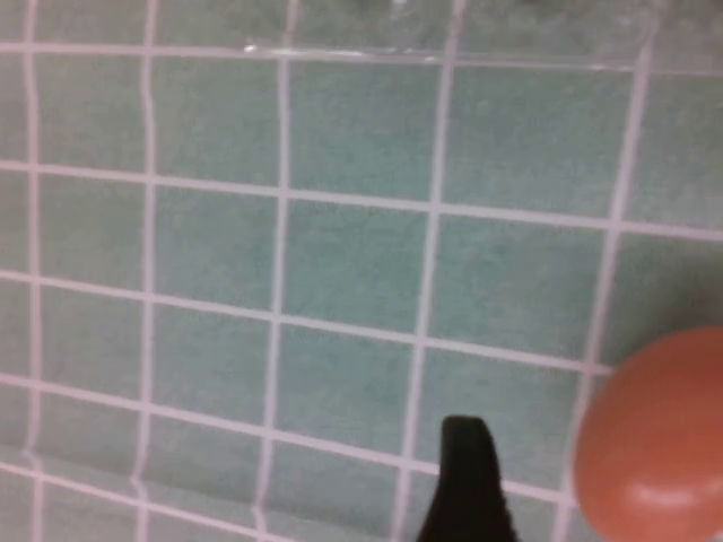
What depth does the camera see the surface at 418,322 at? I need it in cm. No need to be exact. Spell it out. twenty-one centimetres
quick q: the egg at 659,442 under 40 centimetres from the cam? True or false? true
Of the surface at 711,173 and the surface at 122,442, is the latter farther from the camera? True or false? true
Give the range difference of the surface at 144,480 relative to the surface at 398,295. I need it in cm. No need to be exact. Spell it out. five centimetres
